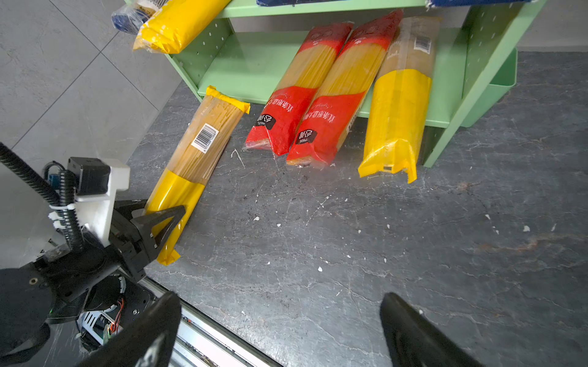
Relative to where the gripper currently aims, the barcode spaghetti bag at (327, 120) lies 6.2 centimeters right and 3.2 centimeters up.
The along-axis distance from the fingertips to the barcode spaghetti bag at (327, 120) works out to 24.1 centimeters.
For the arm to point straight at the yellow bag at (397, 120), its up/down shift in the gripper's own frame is 3.8 centimeters up.
